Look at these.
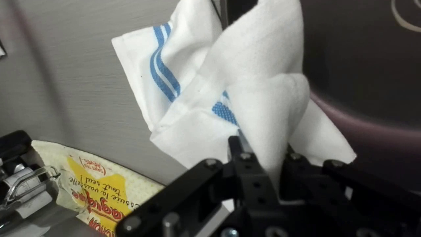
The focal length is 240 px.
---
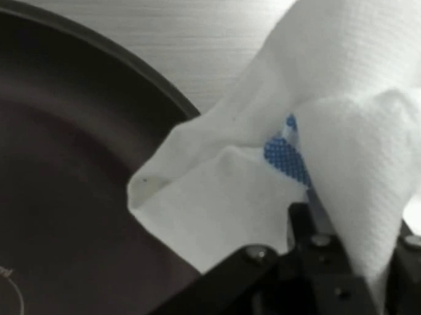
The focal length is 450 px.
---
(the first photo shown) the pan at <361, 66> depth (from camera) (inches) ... 9.1
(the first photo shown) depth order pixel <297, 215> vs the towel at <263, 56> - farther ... towel at <263, 56>
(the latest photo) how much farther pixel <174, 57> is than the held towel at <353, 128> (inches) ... 6.9
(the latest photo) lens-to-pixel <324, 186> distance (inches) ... 5.3
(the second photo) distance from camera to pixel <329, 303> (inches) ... 3.6
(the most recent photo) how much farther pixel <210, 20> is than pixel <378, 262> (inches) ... 7.4
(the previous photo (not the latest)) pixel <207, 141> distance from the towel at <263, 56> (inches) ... 2.9
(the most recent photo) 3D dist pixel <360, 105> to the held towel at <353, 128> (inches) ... 0.3
